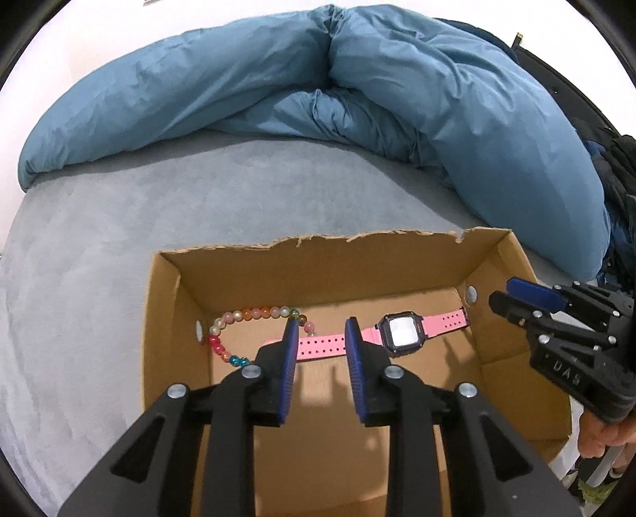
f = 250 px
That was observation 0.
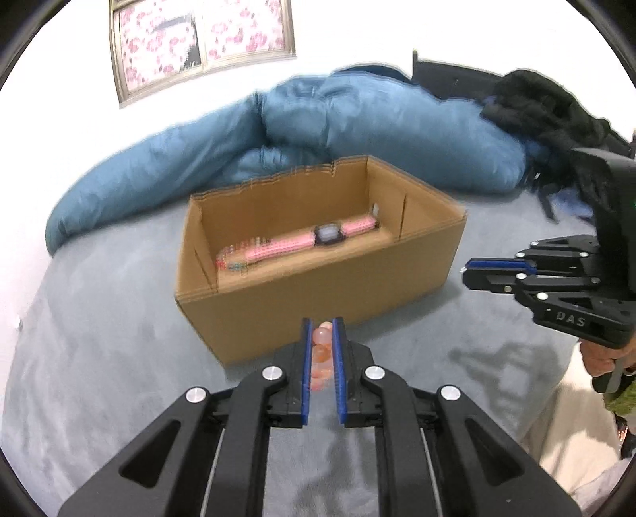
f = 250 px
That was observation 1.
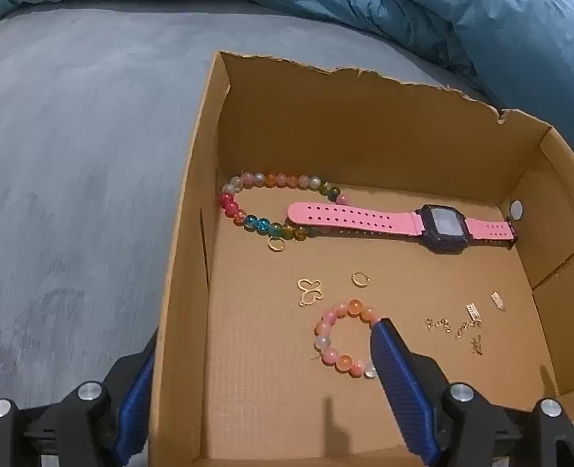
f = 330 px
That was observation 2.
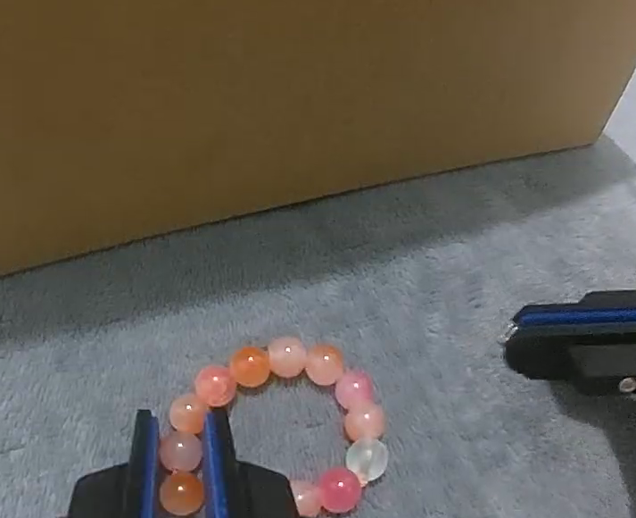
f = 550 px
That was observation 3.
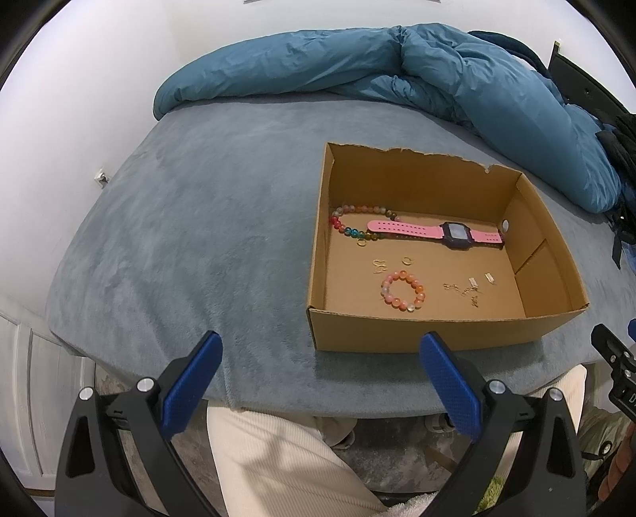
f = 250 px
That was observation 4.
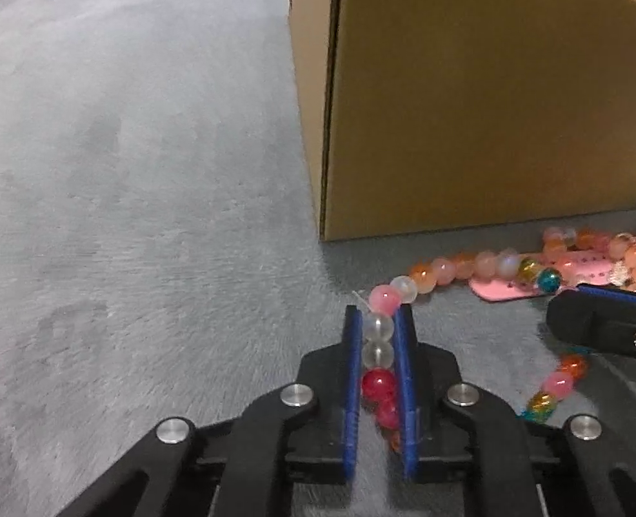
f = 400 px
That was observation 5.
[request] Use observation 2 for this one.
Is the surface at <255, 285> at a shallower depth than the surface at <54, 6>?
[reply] Yep.
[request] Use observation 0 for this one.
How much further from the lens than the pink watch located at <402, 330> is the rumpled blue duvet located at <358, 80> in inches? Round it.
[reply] 2 in.
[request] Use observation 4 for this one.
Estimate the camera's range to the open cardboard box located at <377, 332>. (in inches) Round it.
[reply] 7 in.
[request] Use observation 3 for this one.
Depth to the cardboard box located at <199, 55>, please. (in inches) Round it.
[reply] 4 in.
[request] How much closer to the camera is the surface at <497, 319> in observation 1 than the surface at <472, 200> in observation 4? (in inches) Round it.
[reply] 2 in.
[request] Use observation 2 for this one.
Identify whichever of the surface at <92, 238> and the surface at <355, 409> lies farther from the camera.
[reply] The surface at <92, 238>.
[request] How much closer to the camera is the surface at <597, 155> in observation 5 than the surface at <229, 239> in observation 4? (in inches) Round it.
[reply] 8 in.
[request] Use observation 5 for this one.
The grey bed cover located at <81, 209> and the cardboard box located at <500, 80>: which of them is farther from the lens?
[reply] The grey bed cover.
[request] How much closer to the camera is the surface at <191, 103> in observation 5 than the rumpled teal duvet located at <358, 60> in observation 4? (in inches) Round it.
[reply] 11 in.
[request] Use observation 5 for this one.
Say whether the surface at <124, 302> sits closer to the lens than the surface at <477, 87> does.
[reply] Nope.
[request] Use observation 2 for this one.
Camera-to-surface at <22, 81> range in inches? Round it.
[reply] 12 in.
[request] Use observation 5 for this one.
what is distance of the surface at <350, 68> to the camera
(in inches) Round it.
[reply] 4 in.
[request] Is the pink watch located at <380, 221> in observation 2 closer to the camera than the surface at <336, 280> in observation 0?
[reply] Nope.
